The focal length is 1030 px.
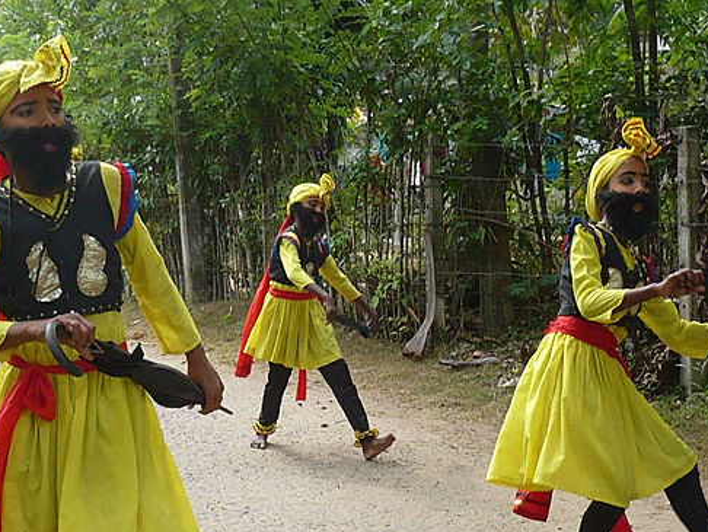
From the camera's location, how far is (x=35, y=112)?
3.03 meters

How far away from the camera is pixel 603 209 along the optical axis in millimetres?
4418

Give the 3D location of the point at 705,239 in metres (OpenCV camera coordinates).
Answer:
(2.43, -0.17, 7.28)

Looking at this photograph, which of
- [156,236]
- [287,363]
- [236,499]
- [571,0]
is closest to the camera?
[236,499]

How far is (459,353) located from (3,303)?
6.74 metres

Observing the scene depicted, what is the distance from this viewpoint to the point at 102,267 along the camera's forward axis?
122 inches

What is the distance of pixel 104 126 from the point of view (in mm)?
14968

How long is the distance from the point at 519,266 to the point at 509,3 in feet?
7.73

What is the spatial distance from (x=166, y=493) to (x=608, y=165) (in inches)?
94.1

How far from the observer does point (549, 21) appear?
8.96 m

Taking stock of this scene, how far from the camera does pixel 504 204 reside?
31.1 feet

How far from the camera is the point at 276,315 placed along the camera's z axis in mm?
7144

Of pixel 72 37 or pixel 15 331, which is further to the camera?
pixel 72 37

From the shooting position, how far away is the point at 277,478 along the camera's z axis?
6350mm

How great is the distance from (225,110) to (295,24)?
7.19 ft

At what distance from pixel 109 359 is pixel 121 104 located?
11.7 m

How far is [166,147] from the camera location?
14.6 m

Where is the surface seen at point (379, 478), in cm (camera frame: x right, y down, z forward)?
(16, 132, 631)

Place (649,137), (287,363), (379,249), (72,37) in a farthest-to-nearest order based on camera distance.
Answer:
(72,37), (379,249), (287,363), (649,137)

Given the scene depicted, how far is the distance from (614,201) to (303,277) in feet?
9.28

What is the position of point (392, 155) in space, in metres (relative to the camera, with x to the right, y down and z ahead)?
(0.36, -1.05, 9.97)

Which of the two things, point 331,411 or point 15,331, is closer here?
point 15,331

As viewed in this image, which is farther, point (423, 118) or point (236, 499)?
point (423, 118)
